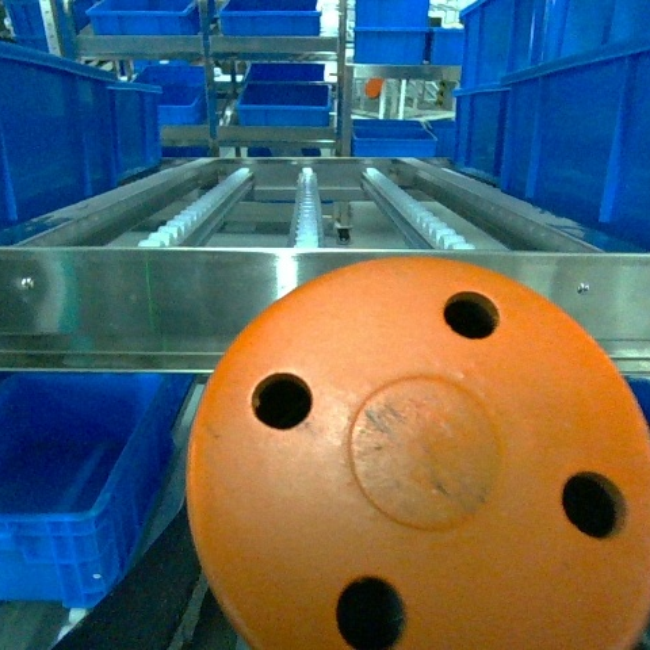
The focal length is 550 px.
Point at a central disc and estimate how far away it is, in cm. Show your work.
Location: (423, 454)
Opposite edges: (409, 379), (439, 529)
Size in the image = sqrt((439 - 409)**2 + (529 - 379)**2) = 153 px
Real size ~ 1.9 cm
Distance from the camera = focal length * real size / size in the image = 550 * 1.9 / 153 = 6.8 cm
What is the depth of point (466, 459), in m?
0.070
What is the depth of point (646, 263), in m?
0.381
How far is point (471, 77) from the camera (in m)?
1.077
